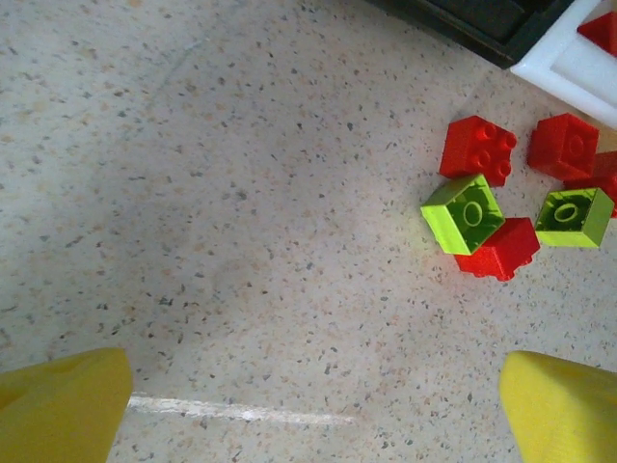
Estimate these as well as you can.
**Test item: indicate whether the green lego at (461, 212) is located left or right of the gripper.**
It's right for the green lego at (461, 212).

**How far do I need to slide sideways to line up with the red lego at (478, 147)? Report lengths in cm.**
8.8 cm to the right to line up with the red lego at (478, 147).

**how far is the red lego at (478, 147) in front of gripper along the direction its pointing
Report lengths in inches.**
It's 5.3 in.

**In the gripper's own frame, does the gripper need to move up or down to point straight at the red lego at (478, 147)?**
In the tool frame, the vertical direction toward the red lego at (478, 147) is up.

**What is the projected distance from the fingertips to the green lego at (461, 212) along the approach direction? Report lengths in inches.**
Approx. 4.4 in.

